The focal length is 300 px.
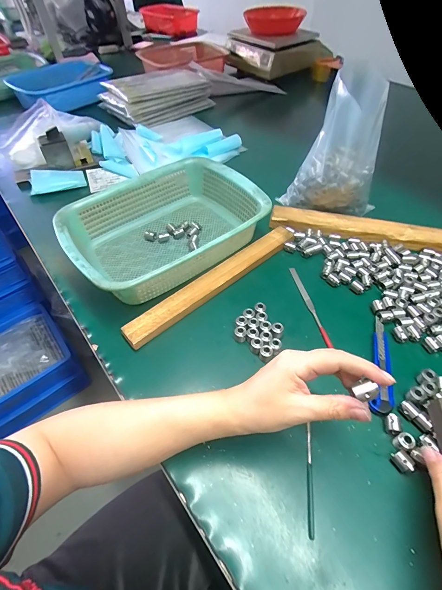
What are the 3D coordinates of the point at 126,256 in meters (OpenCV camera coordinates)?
(-0.154, -0.063, 0.494)

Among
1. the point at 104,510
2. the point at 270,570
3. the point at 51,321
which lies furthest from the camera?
the point at 51,321

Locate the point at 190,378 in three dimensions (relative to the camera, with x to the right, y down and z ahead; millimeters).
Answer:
(-39, 106, 386)

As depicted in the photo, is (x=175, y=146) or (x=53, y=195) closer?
(x=53, y=195)

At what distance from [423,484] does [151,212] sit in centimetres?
52.9

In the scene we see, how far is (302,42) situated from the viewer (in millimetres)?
941

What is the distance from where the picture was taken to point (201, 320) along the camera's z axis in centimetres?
41.7

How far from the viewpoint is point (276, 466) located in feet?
1.002

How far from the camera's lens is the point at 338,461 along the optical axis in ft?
1.012

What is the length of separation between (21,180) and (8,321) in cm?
61.9

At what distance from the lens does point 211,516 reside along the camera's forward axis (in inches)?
11.07

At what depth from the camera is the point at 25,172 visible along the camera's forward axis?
2.082ft

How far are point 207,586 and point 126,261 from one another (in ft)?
1.391

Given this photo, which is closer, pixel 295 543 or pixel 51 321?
pixel 295 543

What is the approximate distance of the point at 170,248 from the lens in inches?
20.41

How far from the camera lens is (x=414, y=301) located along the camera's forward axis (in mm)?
422

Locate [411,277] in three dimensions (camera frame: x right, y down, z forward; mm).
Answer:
(278, -26, 445)

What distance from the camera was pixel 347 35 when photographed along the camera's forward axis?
162.5 centimetres

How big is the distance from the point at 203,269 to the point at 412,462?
1.100 ft

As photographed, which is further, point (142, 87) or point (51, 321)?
point (51, 321)

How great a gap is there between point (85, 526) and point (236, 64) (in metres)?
1.280

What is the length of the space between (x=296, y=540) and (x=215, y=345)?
0.695 feet

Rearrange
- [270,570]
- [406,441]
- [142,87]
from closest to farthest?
[270,570], [406,441], [142,87]
